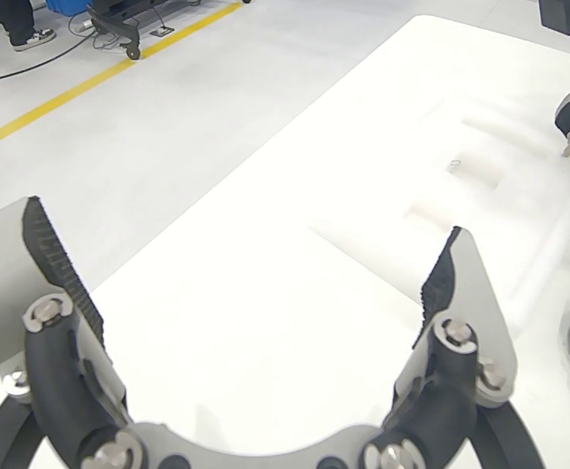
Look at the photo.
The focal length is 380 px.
sensor-to-pixel 292,51 distance (millimeters)	1904
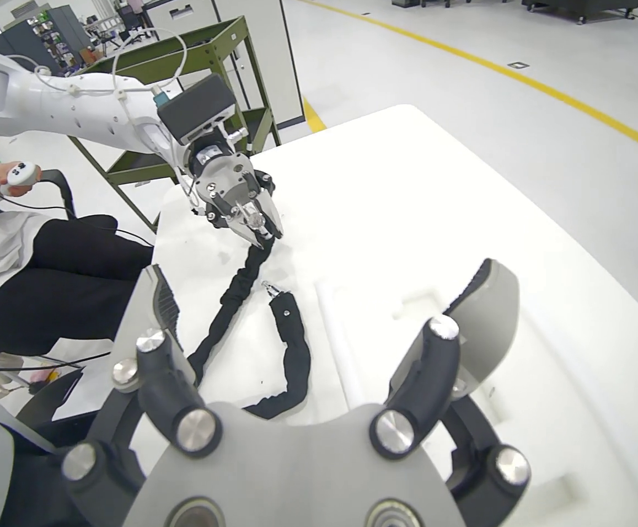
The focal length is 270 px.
sensor-to-pixel 381,56 distance (millimeters)	2308
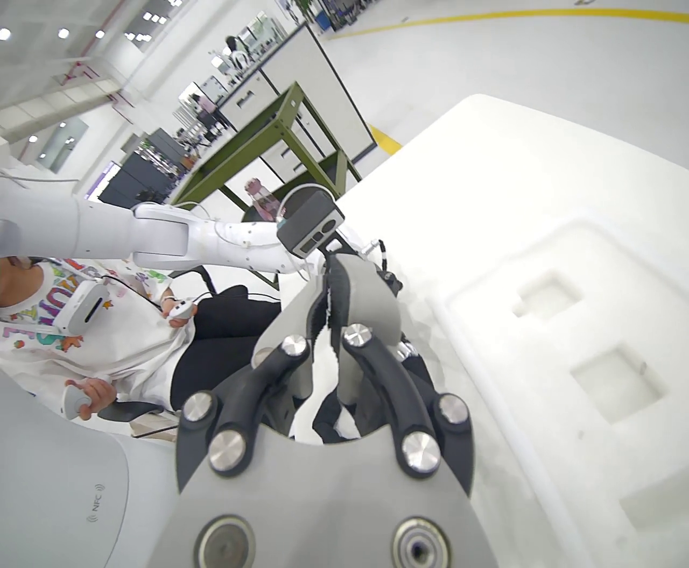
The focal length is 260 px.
sensor-to-pixel 64,278 distance (millimeters)	638
